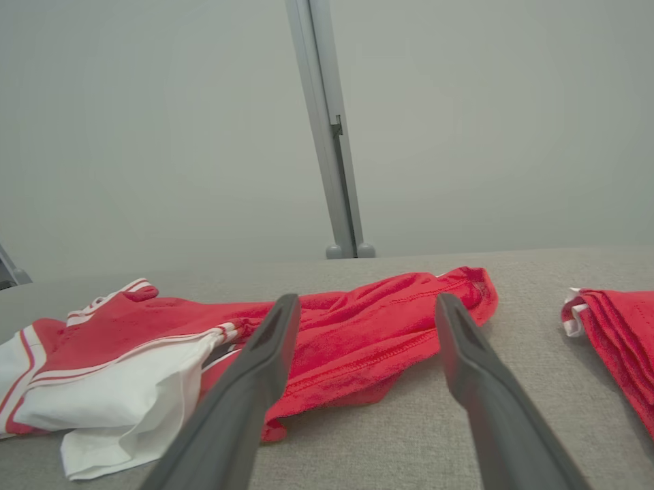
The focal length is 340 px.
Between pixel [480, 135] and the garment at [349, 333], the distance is 51.2 centimetres.
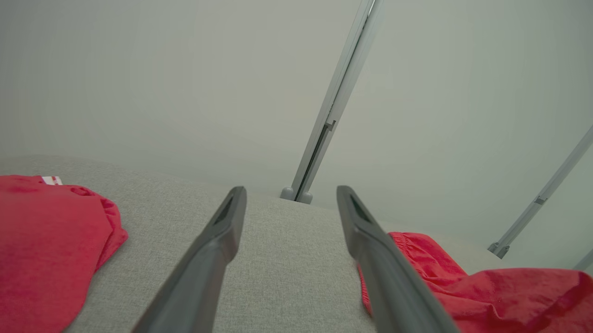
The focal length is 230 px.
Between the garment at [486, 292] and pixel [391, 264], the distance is 26.2 centimetres.
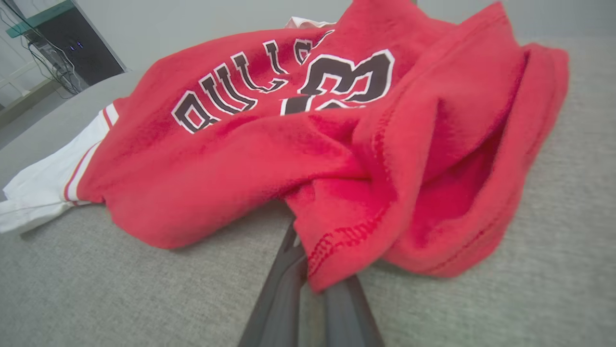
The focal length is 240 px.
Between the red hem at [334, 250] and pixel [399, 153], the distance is 3.8 centimetres.
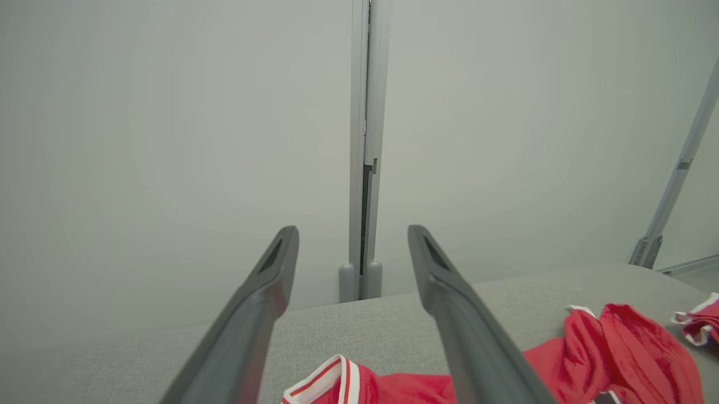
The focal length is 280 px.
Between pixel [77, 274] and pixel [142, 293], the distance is 11.7 centimetres.
